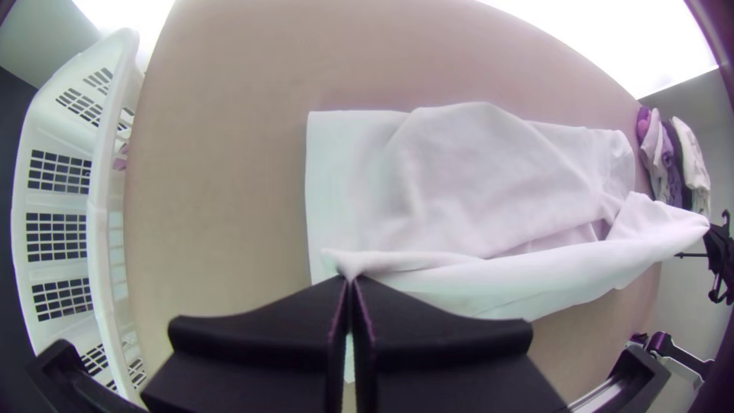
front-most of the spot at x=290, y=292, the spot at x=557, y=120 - the spot at x=290, y=292
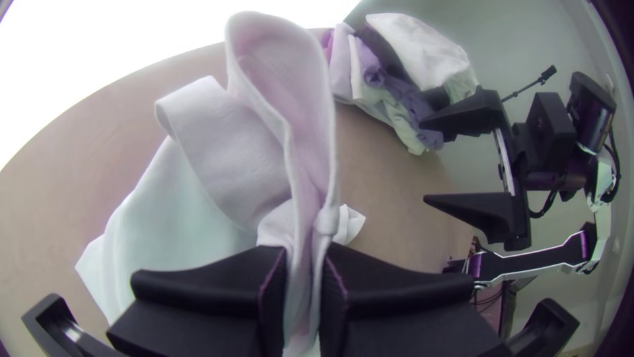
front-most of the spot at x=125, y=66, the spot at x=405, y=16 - the spot at x=125, y=66
